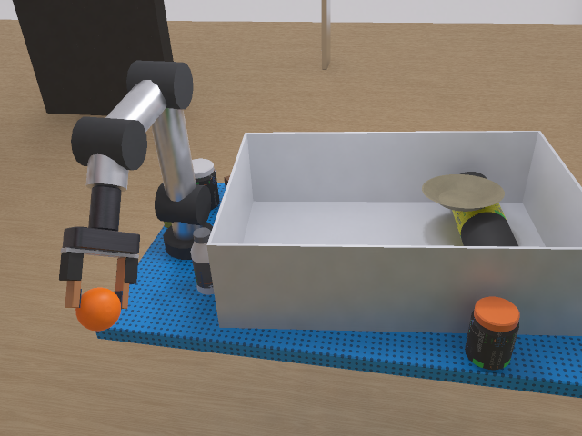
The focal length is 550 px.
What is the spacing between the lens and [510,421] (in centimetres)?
150.3

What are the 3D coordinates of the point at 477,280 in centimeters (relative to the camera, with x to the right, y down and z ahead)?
(27.9, 9.3, 81.4)

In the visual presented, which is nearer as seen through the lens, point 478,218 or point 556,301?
point 556,301

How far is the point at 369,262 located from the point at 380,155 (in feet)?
1.30

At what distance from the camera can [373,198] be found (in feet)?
3.96

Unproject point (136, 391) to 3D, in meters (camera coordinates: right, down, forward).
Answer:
(-0.464, 0.521, 1.643)

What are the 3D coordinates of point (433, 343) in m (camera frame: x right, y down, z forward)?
(0.224, 0.198, 0.859)

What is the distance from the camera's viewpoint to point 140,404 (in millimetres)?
1601

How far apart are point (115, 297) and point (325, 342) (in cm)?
32.9

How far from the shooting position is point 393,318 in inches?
34.19

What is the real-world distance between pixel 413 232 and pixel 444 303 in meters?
0.28

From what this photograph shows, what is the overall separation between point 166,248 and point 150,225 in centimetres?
137.3

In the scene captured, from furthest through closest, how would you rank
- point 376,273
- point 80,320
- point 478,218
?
point 478,218 > point 376,273 > point 80,320

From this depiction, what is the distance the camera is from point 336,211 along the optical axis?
1186 mm

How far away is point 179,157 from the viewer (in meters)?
0.96

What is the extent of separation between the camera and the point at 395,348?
2.804ft

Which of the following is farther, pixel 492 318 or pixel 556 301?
pixel 556 301

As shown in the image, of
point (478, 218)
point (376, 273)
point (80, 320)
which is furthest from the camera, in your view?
point (478, 218)

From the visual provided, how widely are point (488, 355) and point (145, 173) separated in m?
2.30

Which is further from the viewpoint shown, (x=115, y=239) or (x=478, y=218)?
(x=478, y=218)

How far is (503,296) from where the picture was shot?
2.715ft

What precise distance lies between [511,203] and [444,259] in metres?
0.47

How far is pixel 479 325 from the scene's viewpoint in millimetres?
782
